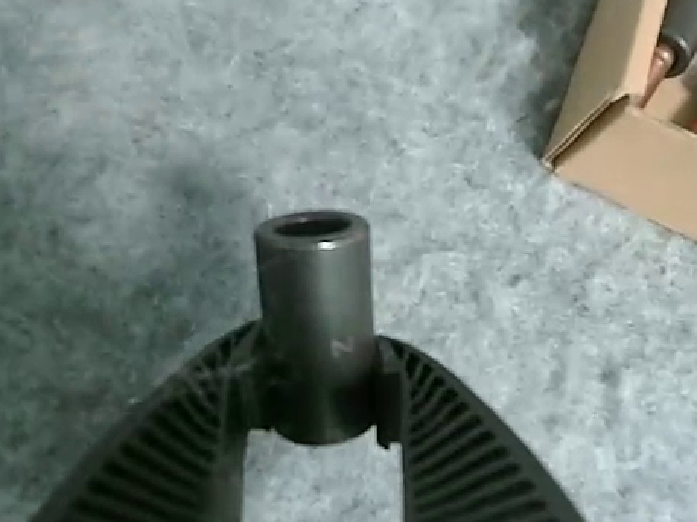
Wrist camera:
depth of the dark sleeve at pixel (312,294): 4 inches
